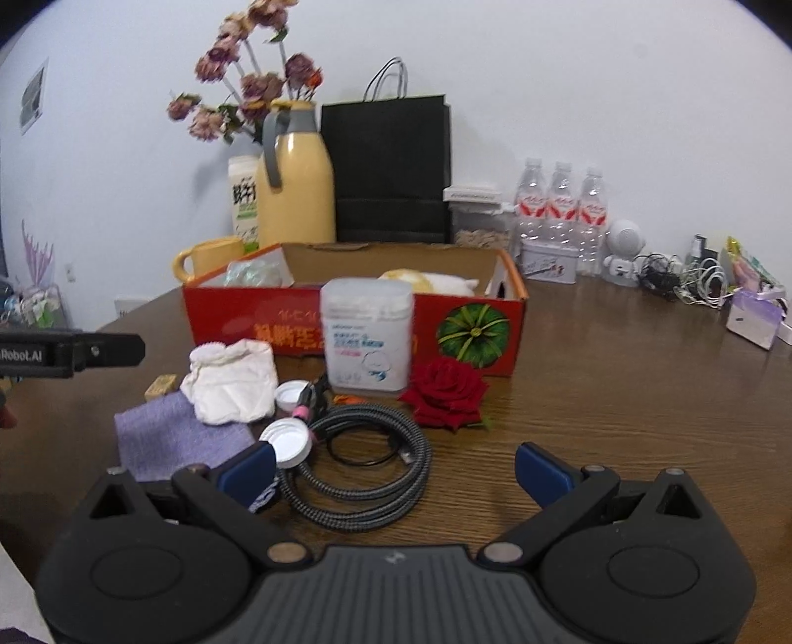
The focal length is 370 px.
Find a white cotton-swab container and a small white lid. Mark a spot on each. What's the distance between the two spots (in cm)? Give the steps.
White cotton-swab container: pixel (367, 316), depth ≈ 25.0 cm
Small white lid: pixel (287, 434), depth ≈ 19.8 cm
Offset in the image plane ≈ 8.3 cm
Depth offset = 25.0 − 19.8 = 5.2 cm
Straight-line distance = √(offset in the image plane² + depth offset²) = √(8.3² + 5.2²) = 9.8 cm
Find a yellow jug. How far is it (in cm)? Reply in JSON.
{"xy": [295, 171], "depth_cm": 51.5}
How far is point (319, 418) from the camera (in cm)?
22.8
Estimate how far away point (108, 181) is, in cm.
88.0
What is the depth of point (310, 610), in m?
0.042
